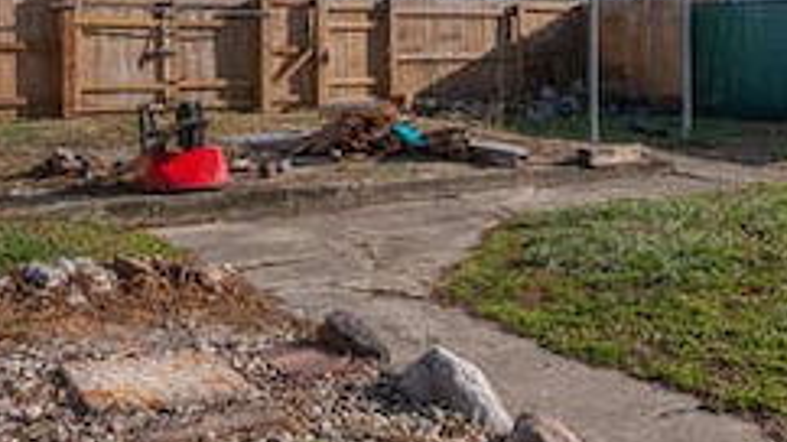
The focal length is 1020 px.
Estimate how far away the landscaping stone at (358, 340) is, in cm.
373.4
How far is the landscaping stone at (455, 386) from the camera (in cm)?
308.8
